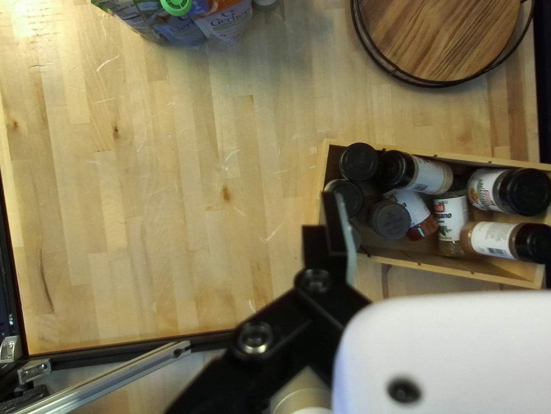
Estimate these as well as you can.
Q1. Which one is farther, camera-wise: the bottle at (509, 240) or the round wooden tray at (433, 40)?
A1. the round wooden tray

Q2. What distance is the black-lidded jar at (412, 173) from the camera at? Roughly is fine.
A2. 47 cm

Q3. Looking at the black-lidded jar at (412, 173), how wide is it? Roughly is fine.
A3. 4 cm

